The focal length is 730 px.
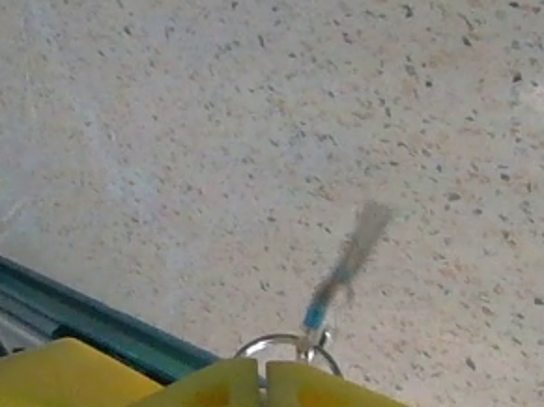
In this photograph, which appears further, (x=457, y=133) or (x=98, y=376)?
(x=457, y=133)

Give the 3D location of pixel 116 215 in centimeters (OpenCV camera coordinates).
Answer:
(-8.2, 0.6, 38.9)

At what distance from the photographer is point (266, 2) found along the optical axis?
22.0 centimetres

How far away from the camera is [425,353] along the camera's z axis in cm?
27.4

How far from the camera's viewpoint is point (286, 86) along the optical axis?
0.24 metres

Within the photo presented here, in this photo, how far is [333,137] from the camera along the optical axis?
237 mm

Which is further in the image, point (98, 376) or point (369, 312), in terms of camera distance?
point (369, 312)

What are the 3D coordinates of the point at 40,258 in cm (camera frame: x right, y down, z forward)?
(-16.6, 3.9, 52.7)

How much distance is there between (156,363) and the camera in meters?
0.46

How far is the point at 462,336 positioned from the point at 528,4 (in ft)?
0.42

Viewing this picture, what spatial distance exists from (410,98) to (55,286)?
420 mm

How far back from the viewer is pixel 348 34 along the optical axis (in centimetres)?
20.6

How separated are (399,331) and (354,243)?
40mm

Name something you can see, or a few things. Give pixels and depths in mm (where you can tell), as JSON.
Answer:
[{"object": "key", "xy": [341, 266], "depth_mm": 278}, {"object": "small ring", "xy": [283, 348]}]

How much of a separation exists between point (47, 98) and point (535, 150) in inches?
10.05

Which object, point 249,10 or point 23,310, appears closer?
point 249,10

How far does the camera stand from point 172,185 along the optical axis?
32.9cm

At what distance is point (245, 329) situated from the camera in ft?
1.20
